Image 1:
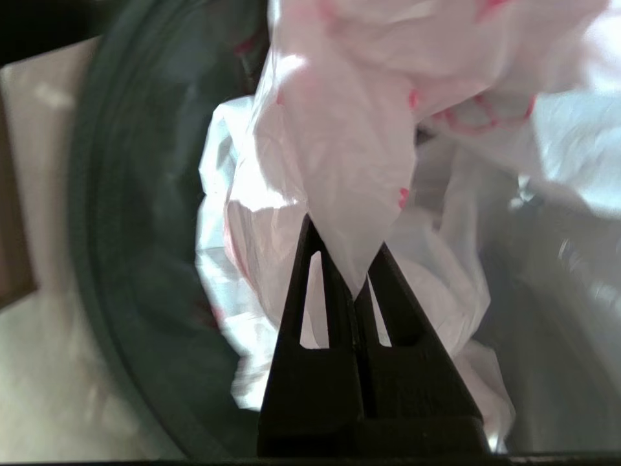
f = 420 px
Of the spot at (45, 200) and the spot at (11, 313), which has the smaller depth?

spot at (45, 200)

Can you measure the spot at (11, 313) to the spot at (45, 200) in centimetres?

24.0

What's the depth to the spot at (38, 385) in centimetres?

68.8

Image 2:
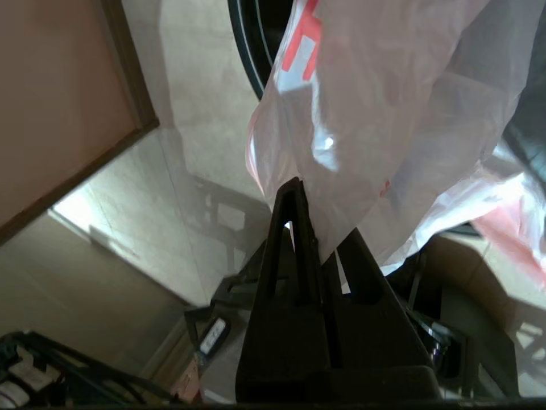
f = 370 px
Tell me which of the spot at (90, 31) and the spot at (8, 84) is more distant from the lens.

spot at (90, 31)

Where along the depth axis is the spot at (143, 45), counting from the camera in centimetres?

60.3

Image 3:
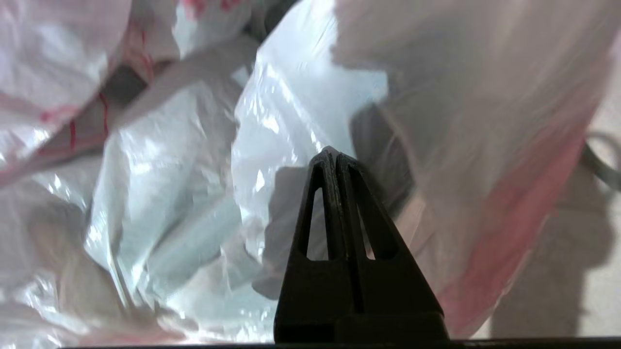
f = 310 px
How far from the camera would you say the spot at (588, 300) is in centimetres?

33.8

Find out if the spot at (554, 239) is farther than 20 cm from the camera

Yes

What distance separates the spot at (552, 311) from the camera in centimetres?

35.0

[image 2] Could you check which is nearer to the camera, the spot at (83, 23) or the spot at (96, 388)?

spot at (96, 388)

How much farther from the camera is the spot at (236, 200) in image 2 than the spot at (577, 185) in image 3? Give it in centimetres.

43.4

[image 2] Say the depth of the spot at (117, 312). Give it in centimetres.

112.3

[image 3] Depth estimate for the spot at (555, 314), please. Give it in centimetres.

35.0

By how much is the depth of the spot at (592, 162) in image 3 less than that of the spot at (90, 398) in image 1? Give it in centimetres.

35.3

